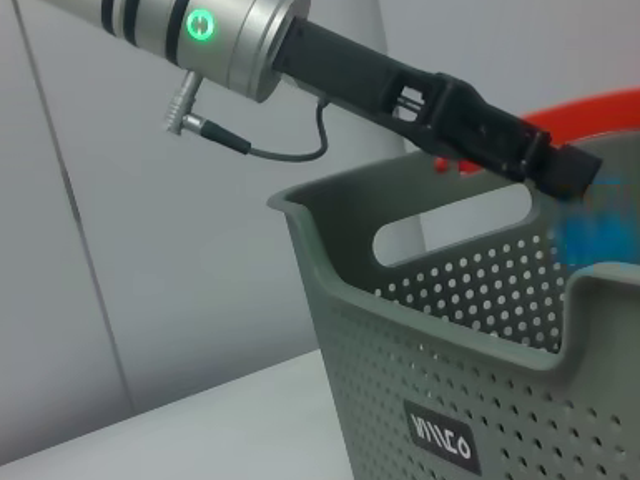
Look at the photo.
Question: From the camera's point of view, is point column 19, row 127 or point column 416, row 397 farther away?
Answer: Point column 19, row 127.

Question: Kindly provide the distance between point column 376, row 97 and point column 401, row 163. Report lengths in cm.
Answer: 13.3 centimeters.

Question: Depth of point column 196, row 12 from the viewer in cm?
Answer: 46.5 centimeters.

